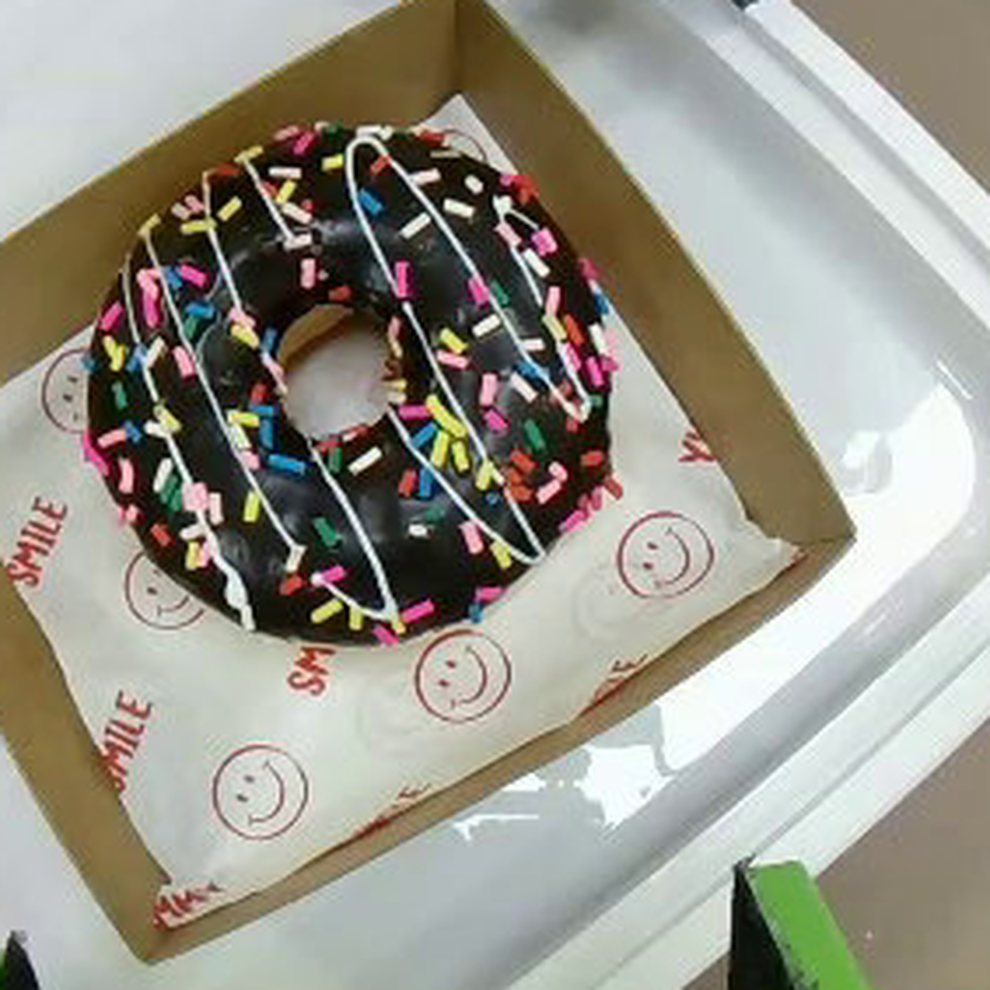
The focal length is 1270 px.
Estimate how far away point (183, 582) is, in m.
0.219
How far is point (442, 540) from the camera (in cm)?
20.6
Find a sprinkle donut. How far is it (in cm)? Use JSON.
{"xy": [386, 529], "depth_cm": 20.7}
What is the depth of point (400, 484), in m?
0.206
